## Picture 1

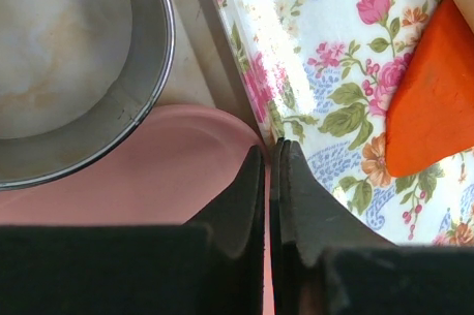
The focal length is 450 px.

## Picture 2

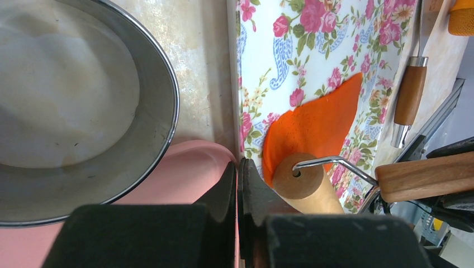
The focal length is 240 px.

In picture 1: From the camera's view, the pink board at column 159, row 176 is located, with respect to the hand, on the left.
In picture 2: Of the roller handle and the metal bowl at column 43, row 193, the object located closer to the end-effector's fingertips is the metal bowl.
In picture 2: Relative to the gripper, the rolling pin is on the right.
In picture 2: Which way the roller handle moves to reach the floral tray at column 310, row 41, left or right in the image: left.
